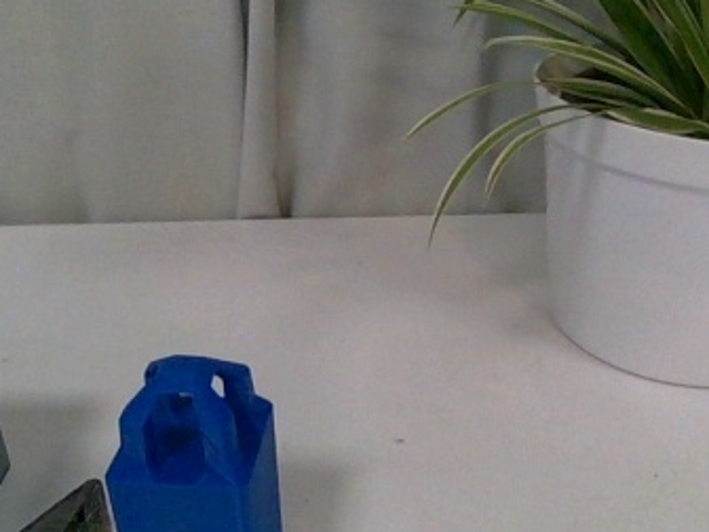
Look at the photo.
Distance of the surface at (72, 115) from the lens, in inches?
21.9 inches
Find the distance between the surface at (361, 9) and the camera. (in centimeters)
52.4 centimeters
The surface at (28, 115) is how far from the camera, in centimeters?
55.9 centimeters
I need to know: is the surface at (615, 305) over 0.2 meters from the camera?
yep
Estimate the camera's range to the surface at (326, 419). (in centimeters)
39.5 centimeters
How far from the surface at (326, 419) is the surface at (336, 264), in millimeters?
160 millimeters
